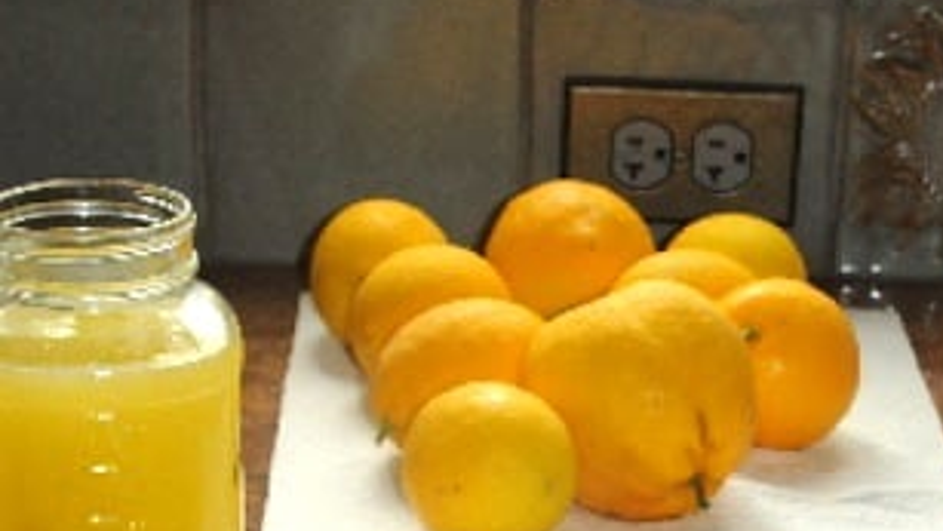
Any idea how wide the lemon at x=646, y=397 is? 0.3 feet
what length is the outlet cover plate 0.3 feet
